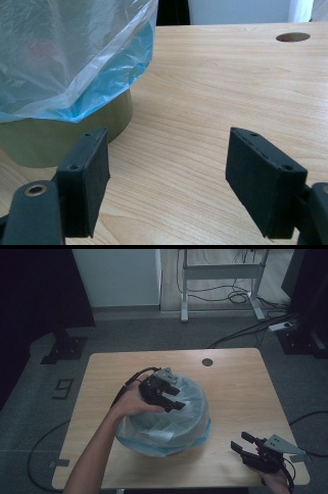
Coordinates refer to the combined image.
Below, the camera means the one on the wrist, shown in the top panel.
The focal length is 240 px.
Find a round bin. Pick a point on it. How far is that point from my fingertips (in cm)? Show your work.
Where the fingertips would meet: pixel (165, 145), depth ≈ 11.2 cm
Round bin: pixel (57, 141), depth ≈ 22.9 cm
Forward = object depth - fingertip depth = 22.9 - 11.2 = 11.7 cm
Right of the fingertips ≈ -9.4 cm
Down from the fingertips ≈ 0.3 cm
Total distance = √(forward² + right² + down²) = √(11.7² + (-9.4)² + 0.3²) = 15.0 cm
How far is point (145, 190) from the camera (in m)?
0.198
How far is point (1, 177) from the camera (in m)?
0.247
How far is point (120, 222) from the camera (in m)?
0.177
